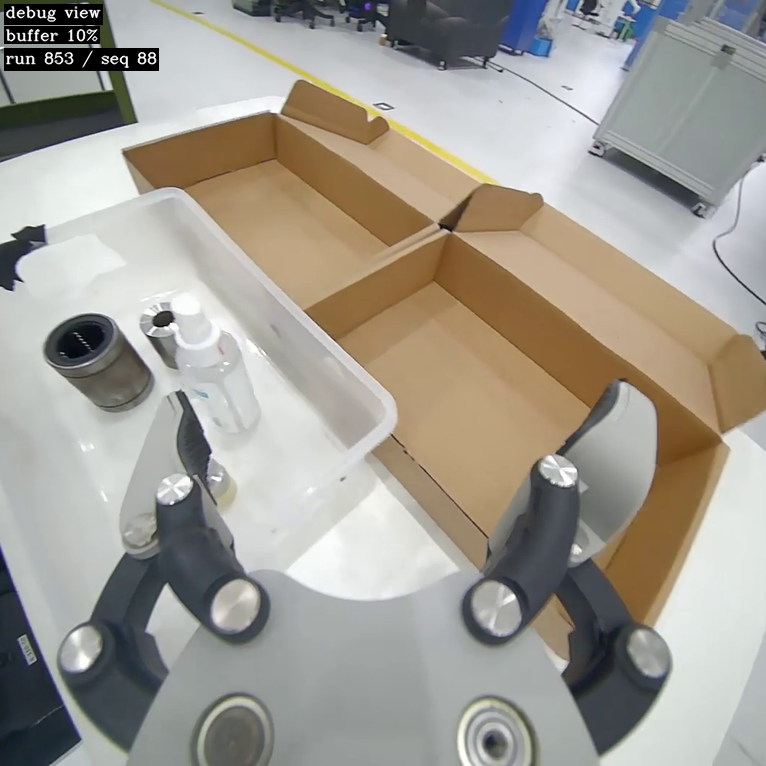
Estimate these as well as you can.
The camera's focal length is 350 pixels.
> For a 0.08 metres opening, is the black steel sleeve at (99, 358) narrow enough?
Yes
